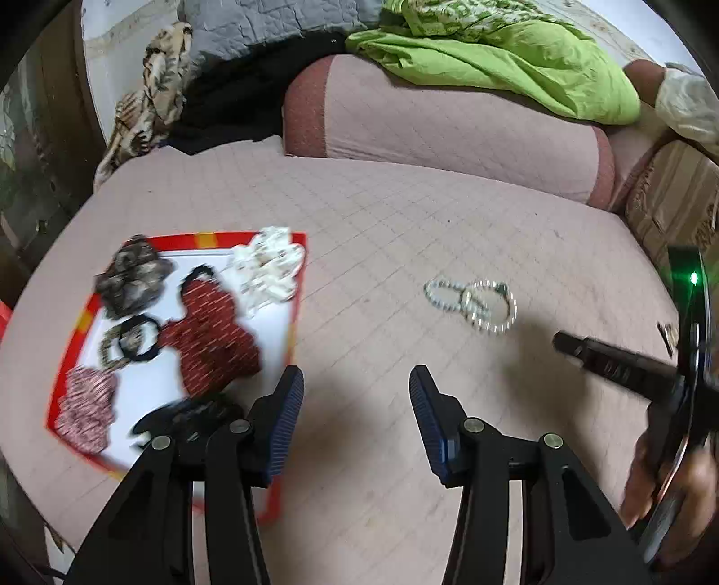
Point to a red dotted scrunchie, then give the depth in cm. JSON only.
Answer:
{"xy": [211, 338], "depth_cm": 18.9}

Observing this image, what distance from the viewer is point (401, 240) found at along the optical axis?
1.066 ft

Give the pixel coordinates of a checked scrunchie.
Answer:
(86, 405)

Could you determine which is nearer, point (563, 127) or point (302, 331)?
point (302, 331)

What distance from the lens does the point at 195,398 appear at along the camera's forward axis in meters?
0.158

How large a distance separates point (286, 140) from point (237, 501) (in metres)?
0.608

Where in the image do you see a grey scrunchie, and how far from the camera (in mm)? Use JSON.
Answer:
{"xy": [133, 277], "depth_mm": 221}

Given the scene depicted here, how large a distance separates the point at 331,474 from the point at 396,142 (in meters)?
0.529

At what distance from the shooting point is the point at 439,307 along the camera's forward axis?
26.9 centimetres

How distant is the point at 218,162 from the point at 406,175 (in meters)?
0.362

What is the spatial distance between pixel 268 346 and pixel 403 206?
26.3cm

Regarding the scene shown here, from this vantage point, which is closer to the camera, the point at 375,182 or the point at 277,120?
the point at 375,182

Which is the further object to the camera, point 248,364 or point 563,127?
point 563,127

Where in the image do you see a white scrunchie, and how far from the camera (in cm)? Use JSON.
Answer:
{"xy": [270, 266], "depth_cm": 23.7}

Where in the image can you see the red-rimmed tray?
(295, 315)

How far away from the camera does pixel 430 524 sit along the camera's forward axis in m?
0.146

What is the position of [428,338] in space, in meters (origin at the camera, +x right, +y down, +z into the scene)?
(0.065, 0.035, 0.248)

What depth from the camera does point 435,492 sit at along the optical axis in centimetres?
16.2

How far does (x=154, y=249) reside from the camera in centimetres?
25.6

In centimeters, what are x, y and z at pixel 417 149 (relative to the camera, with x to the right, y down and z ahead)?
(11.6, -29.4, 47.1)

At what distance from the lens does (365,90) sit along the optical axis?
0.409 m

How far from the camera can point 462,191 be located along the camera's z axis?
0.412 metres

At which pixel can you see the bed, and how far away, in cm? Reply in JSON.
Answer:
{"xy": [405, 216], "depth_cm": 35.4}
